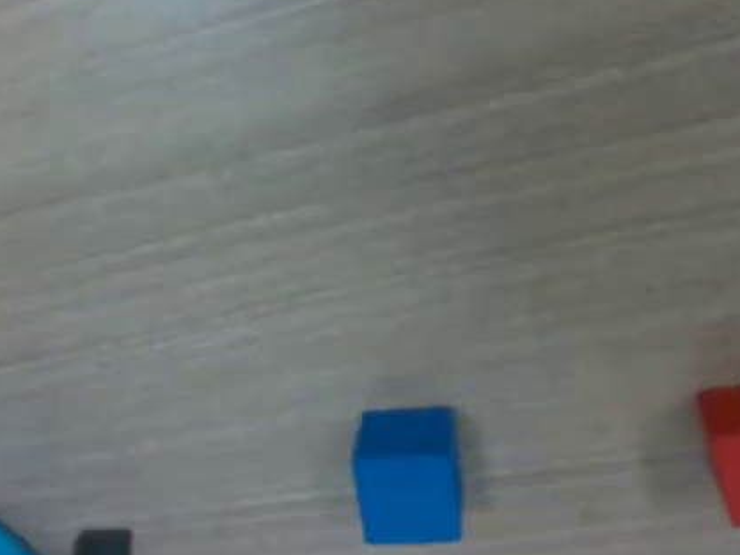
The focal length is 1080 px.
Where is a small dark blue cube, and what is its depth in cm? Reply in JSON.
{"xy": [405, 474], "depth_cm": 28.2}
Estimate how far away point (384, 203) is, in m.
0.291
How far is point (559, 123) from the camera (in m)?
0.275
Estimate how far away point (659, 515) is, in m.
0.298
